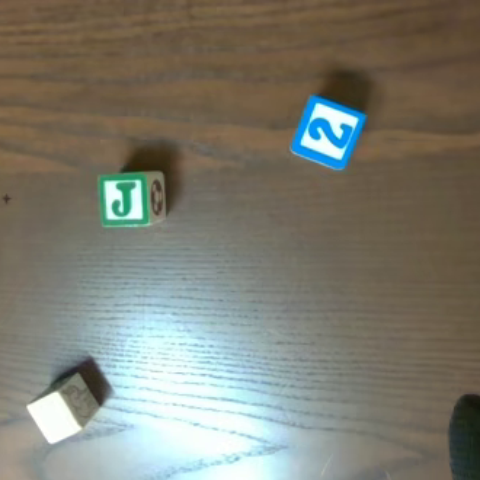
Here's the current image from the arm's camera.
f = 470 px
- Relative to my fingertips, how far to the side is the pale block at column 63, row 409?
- Left by 98 mm
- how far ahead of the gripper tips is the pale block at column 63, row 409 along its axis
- Approx. 165 mm
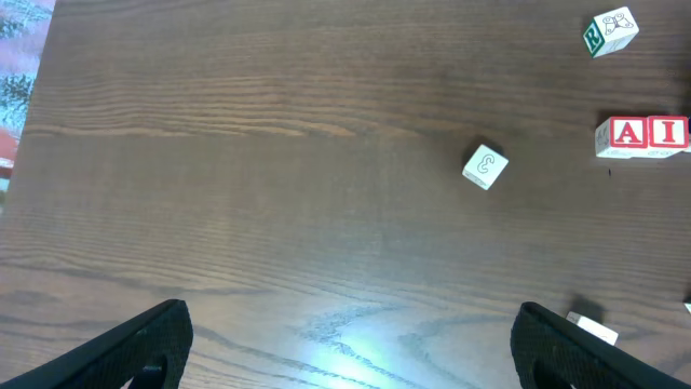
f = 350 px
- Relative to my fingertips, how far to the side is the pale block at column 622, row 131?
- Right by 249 mm
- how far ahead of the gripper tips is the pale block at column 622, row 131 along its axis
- Approx. 237 mm
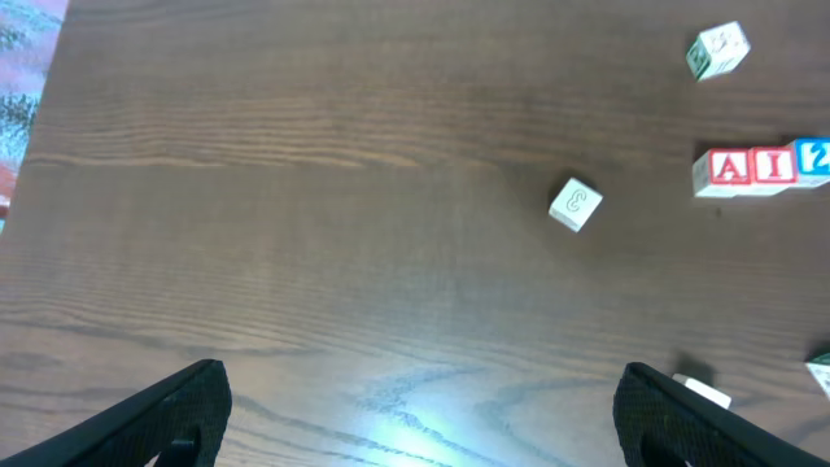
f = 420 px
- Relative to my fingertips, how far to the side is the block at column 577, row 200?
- Right by 132 mm
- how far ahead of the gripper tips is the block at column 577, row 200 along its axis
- Approx. 252 mm
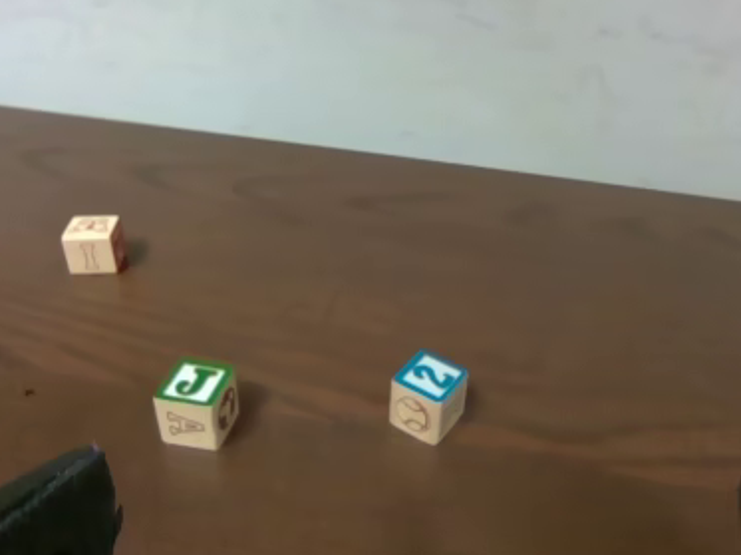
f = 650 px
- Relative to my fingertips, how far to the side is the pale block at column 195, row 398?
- Left by 106 mm
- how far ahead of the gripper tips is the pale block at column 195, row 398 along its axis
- Approx. 176 mm
